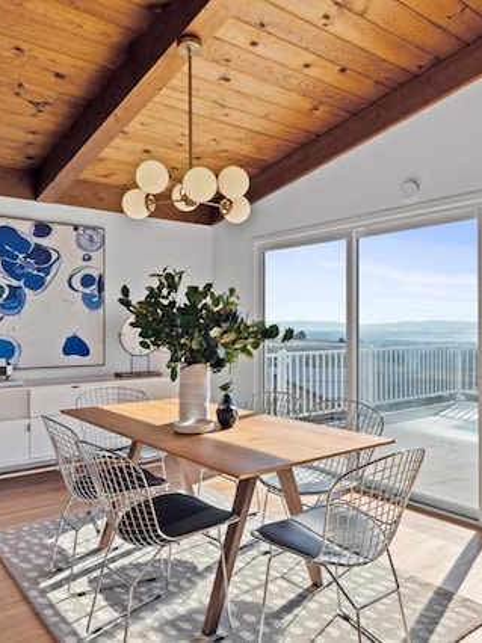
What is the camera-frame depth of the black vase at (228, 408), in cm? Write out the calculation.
Opposite edges: (221, 398), (232, 427)
Real size parallel to the image plane ≈ 16.1 cm
Apparent size = √((232 − 221)² + (427 − 398)²) = 31 px
Focal length ≈ 530 px
Distance from the camera = focal length × real size ÷ apparent size = 530 × 16.1 ÷ 31 = 275.3 cm
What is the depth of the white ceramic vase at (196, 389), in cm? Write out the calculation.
Opposite edges: (195, 364), (195, 421)
Real size parallel to the image plane ≈ 29.4 cm
Apparent size = 421 − 364 = 57 px
Distance from the camera = focal length × real size ÷ apparent size = 530 × 29.4 ÷ 57 = 273.4 cm
